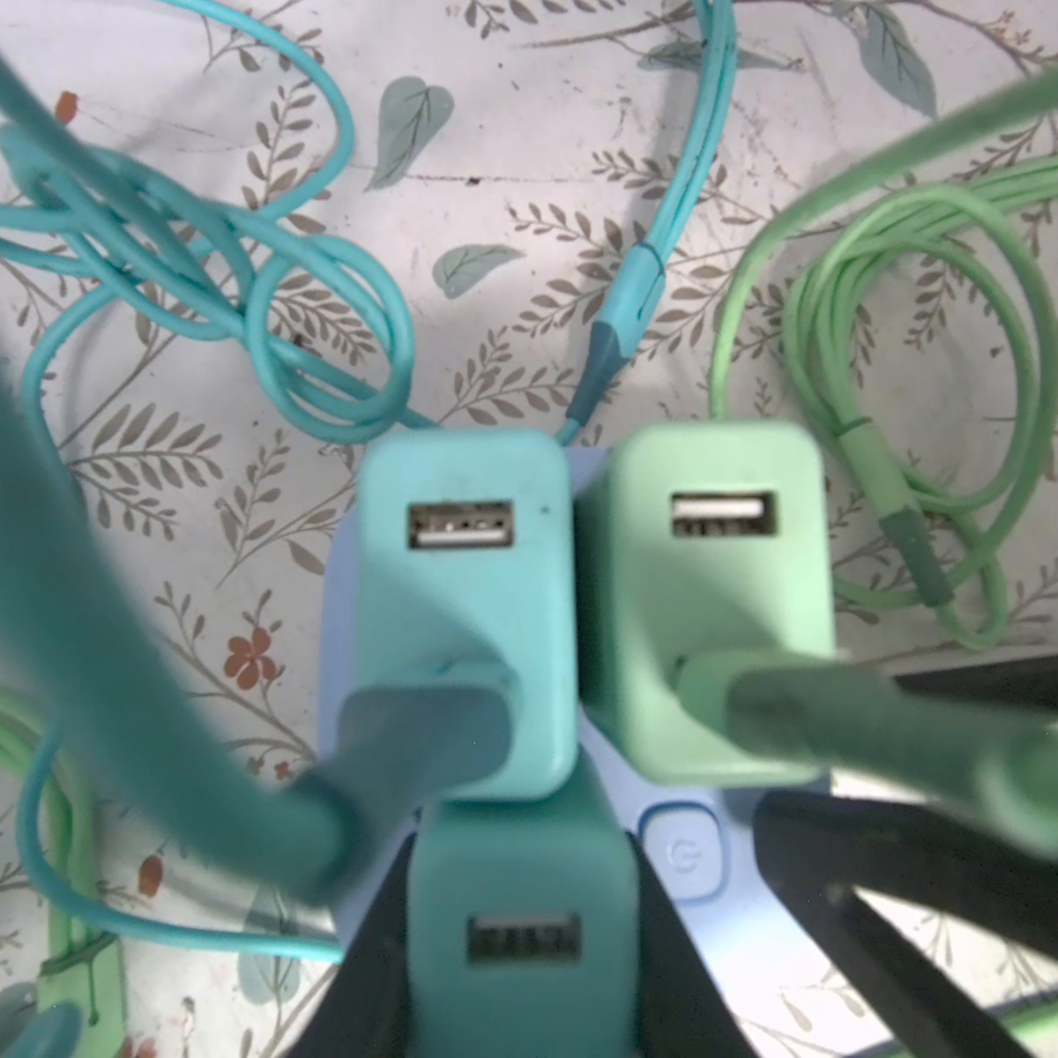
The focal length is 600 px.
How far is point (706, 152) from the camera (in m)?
0.142
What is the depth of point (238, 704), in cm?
14.2
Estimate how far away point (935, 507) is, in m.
0.146
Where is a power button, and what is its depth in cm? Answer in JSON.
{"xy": [678, 828], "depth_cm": 10.4}
